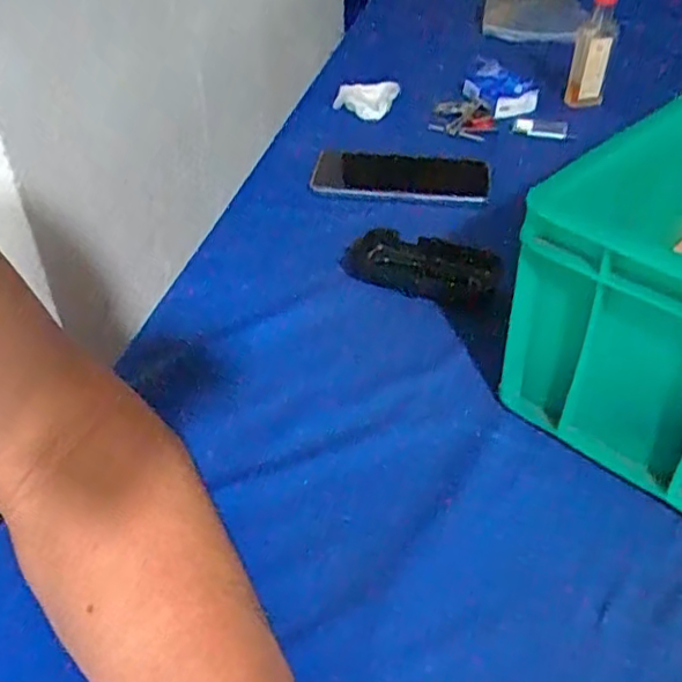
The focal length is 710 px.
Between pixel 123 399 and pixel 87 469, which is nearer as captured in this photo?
pixel 87 469

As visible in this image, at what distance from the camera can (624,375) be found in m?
0.379

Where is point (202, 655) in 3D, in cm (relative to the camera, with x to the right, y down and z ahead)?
(-5.3, 12.1, 27.3)

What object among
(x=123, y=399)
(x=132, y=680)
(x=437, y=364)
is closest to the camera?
(x=132, y=680)

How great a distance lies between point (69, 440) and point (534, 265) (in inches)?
9.55

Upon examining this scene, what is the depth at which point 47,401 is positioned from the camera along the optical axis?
1.037 feet

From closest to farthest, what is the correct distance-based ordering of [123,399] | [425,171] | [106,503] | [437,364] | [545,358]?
[106,503] < [123,399] < [545,358] < [437,364] < [425,171]

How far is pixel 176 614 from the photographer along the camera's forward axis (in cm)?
28.4

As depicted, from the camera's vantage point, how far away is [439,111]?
2.507ft

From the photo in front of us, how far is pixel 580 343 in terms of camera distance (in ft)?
1.268

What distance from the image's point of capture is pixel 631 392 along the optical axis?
38.4 cm

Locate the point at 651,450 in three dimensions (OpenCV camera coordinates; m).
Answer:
(0.171, 0.060, 0.393)

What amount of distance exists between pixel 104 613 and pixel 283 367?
27.3 cm

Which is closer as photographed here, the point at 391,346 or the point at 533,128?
the point at 391,346

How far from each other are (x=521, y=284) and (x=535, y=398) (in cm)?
8.5

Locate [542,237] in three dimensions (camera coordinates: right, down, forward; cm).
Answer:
(10.2, -5.2, 36.0)

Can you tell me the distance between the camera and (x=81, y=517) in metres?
0.310

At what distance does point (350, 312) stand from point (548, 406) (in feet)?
0.577

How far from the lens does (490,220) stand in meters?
0.601

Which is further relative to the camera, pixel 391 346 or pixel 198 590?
pixel 391 346

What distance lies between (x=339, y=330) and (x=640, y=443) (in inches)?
9.14

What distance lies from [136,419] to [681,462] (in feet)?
0.938

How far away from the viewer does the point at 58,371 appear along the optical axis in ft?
1.064
